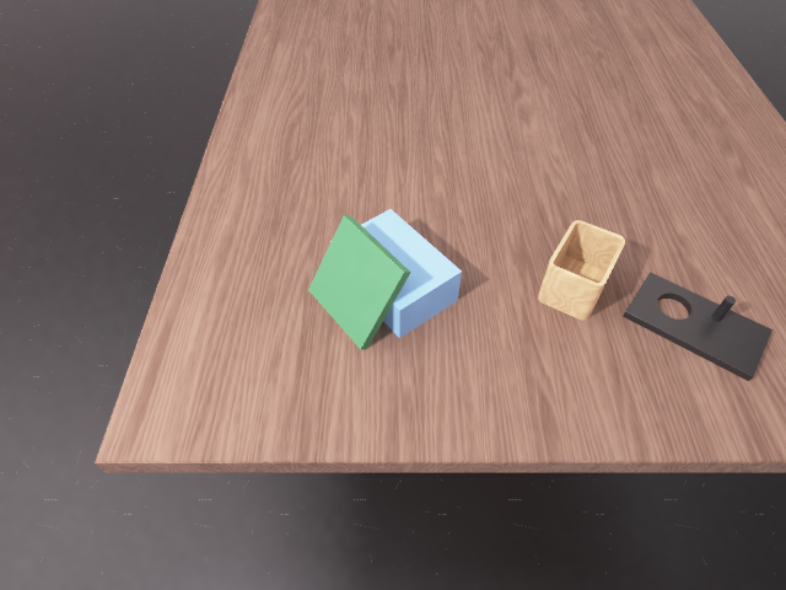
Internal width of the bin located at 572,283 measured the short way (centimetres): 5.6 centimetres
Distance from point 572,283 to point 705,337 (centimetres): 16.5 centimetres
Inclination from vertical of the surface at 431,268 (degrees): 90 degrees
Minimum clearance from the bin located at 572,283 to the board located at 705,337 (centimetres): 3.3 centimetres
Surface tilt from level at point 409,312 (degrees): 89 degrees
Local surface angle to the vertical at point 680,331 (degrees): 89 degrees
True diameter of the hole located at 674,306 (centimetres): 3.9 centimetres
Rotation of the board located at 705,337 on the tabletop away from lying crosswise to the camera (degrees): 38 degrees
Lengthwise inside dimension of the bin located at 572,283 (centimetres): 8.2 centimetres
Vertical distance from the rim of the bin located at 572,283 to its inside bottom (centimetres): 6.0 centimetres
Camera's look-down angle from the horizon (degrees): 51 degrees
